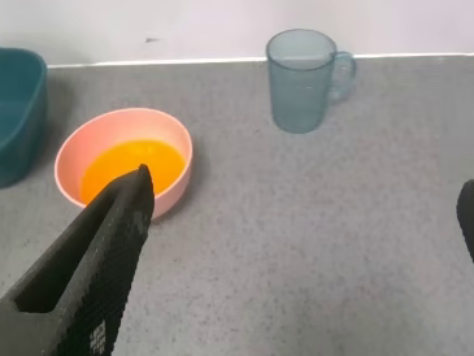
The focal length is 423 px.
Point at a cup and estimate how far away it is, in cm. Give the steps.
Pixel: (300, 79)
Opposite edges: (308, 30), (317, 127)
Span in the image = √((317 − 308)² + (127 − 30)²) = 97 px
Physical span ≈ 12.1 cm
Depth = focal length × physical span / span in the image = 423 × 12.1 / 97 = 52.8 cm
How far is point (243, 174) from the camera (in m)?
0.533
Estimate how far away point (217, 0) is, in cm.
59.6
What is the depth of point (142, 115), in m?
0.498
